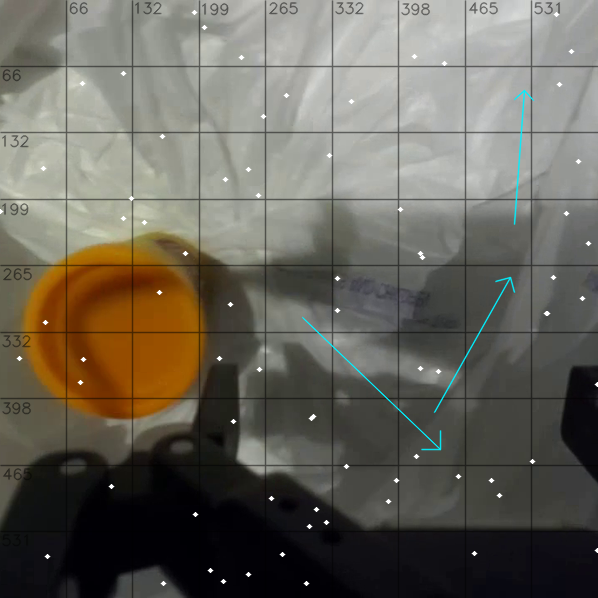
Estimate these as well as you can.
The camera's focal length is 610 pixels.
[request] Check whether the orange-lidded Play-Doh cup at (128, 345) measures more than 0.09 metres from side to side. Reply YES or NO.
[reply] NO
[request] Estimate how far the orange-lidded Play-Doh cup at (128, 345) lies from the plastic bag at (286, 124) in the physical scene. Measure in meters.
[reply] About 0.089 metres
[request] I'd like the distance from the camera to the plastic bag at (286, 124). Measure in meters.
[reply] About 0.201 metres
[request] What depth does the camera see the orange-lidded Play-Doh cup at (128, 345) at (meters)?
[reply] About 0.173 metres
